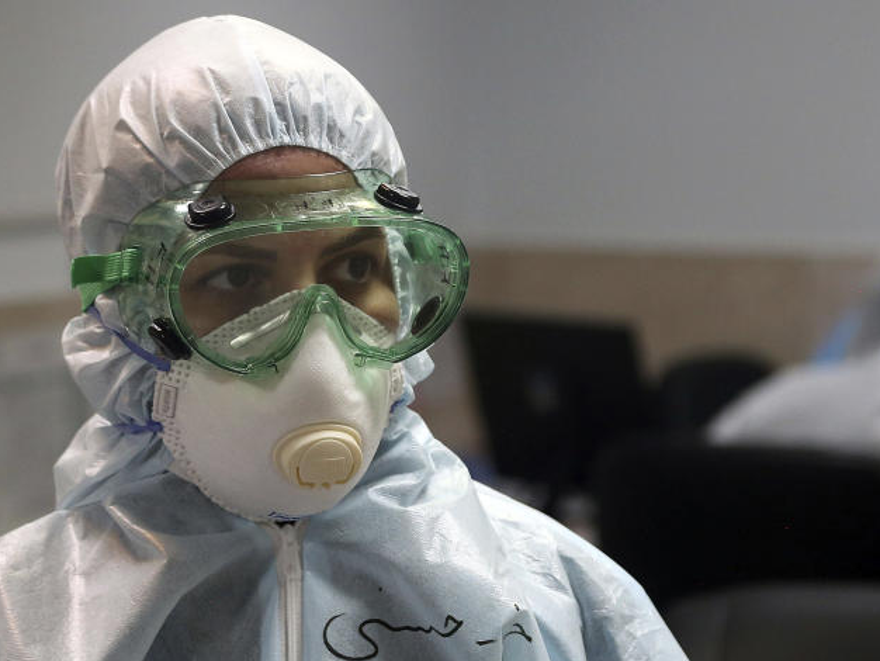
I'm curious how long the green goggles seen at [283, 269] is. 19.8 centimeters
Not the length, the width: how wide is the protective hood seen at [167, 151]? 25.8 centimeters
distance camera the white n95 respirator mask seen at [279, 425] 107.1 centimeters
